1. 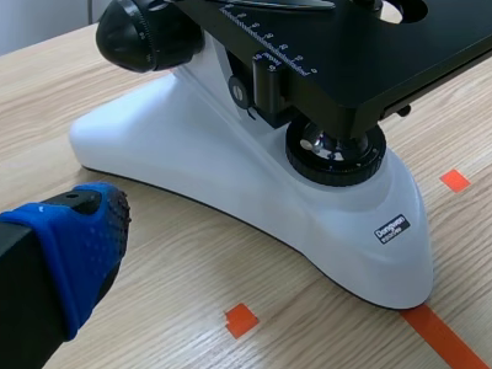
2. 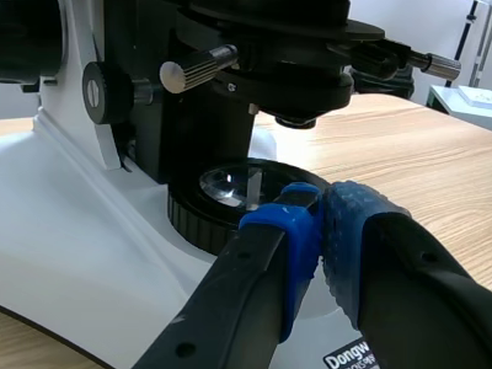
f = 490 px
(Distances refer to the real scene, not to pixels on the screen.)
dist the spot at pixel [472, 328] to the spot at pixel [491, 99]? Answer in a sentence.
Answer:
The spot at pixel [491, 99] lies at a distance from the spot at pixel [472, 328] of about 188.3 cm.
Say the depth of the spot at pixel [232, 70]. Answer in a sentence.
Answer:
Judging by eye, the spot at pixel [232, 70] is 15.4 cm from the camera.
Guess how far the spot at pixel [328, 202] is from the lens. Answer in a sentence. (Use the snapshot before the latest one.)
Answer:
The camera is separated from the spot at pixel [328, 202] by 29.9 cm.
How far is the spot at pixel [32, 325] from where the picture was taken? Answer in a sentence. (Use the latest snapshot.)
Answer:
The distance from the camera to the spot at pixel [32, 325] comes out to 19.5 cm.
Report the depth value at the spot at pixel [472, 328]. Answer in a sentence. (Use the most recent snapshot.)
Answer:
The scene depth at the spot at pixel [472, 328] is 6.9 cm.
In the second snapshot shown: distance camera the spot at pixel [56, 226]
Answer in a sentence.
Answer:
The camera is separated from the spot at pixel [56, 226] by 19.4 cm.
